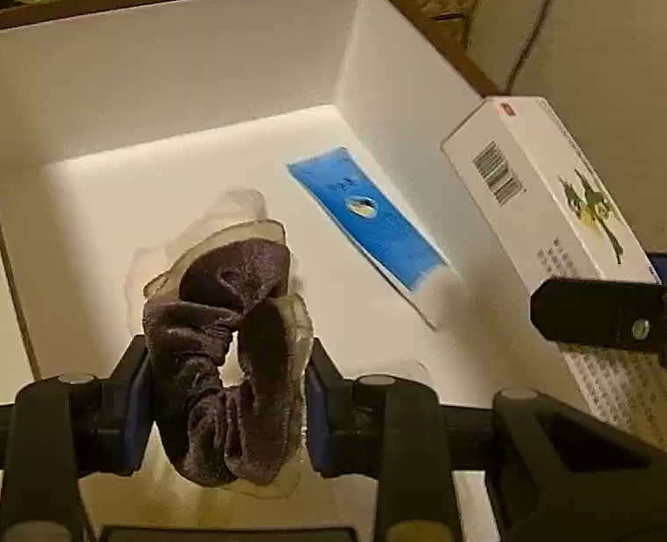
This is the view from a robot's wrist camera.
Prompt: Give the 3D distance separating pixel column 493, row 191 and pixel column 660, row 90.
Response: 596 mm

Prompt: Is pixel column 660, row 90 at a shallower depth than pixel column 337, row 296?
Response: no

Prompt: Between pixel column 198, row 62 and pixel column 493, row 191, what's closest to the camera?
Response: pixel column 493, row 191

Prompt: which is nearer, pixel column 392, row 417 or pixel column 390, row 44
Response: pixel column 392, row 417

